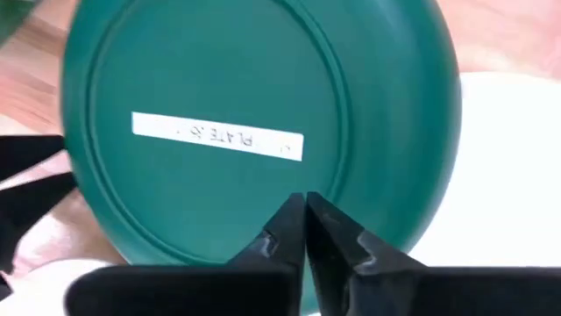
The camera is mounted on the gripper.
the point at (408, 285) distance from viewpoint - 3.7 centimeters
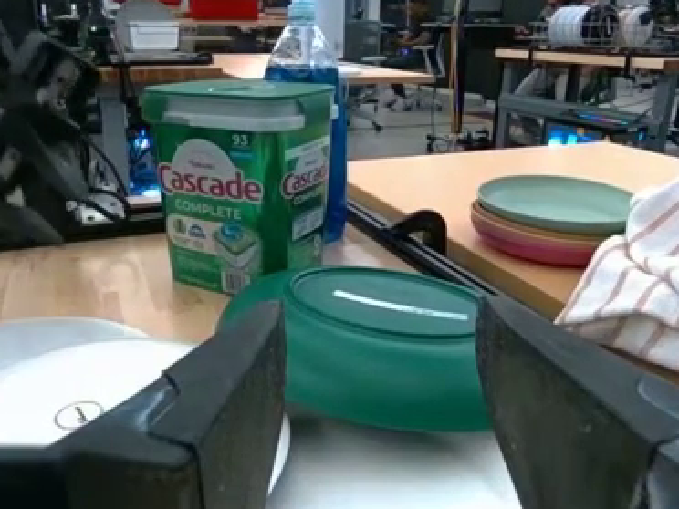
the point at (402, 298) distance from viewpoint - 44.3 centimeters
